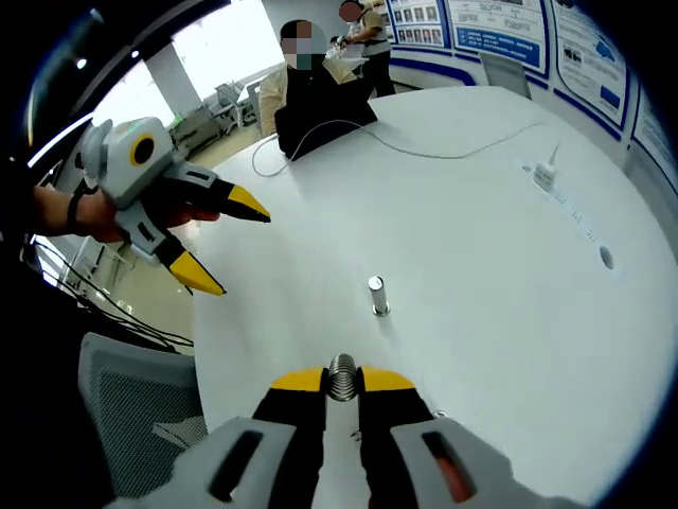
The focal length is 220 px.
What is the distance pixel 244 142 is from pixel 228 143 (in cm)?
53.7

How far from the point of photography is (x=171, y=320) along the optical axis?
126.2 centimetres

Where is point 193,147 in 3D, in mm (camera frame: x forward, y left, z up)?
(3188, 2923, 2241)

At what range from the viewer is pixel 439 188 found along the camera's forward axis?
281 mm

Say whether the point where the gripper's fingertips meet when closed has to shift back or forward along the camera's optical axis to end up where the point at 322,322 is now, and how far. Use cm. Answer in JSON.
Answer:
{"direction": "forward", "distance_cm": 9.4}

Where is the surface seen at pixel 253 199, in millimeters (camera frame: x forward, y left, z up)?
(193, 85, 60)

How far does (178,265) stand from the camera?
13.9 cm

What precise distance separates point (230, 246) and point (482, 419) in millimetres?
387

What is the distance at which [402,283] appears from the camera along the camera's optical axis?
0.728ft

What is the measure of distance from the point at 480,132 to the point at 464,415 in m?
0.497

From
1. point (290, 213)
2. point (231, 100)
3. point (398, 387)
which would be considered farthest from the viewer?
point (231, 100)

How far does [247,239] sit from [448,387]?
319 mm

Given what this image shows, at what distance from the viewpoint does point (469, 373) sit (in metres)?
0.159

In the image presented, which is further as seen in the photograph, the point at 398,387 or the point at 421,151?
the point at 421,151

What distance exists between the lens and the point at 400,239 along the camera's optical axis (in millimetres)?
251

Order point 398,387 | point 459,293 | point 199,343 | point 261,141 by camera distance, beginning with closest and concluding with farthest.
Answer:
point 398,387, point 459,293, point 199,343, point 261,141

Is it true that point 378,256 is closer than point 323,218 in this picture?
Yes

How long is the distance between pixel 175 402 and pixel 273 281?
0.230 meters

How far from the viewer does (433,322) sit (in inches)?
7.60

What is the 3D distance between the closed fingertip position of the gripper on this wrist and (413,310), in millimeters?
103

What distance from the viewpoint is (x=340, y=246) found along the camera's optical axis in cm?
26.5

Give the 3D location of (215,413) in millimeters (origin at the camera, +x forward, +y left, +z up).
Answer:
(181, 147, -172)

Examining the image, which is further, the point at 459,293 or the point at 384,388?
the point at 459,293

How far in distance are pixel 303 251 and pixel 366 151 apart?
0.231 metres

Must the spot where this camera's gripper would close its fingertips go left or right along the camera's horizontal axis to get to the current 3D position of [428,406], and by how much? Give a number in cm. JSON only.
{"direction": "right", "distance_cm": 6.9}

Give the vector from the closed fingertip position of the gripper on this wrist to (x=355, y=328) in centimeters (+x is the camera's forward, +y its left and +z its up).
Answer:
(8.3, -0.8, -0.1)

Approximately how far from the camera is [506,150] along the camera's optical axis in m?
0.303
